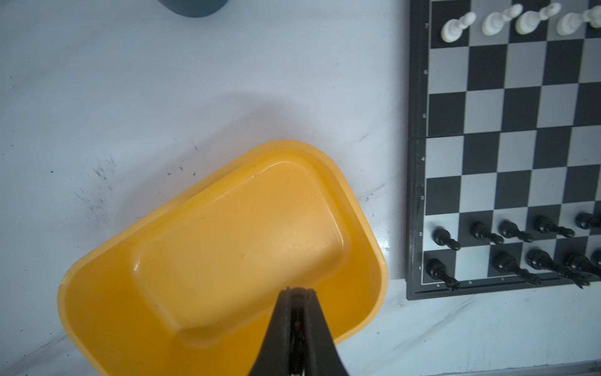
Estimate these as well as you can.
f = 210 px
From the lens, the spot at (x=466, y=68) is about 19 centimeters away.
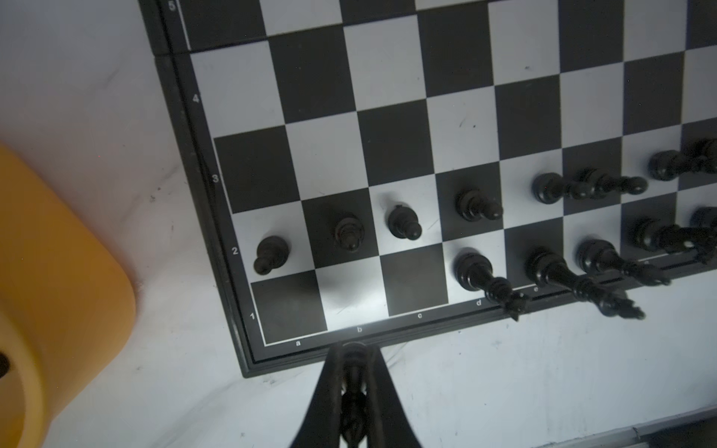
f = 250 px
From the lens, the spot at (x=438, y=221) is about 14 centimeters away.
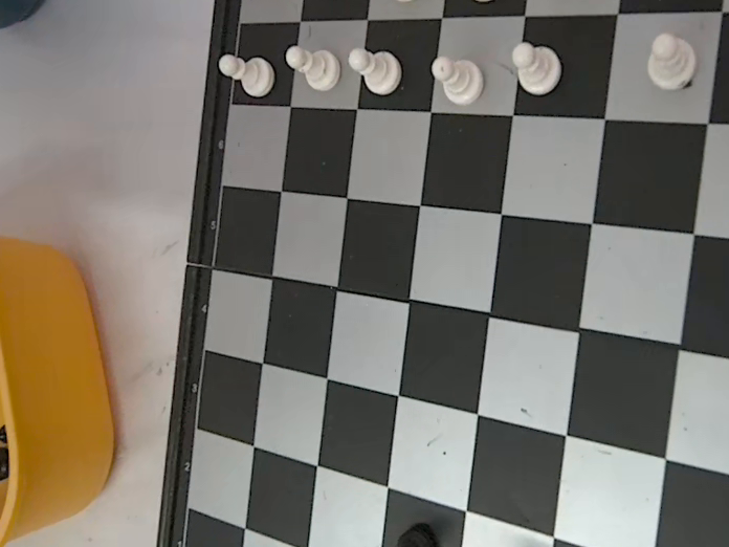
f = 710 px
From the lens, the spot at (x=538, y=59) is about 24 centimeters away.
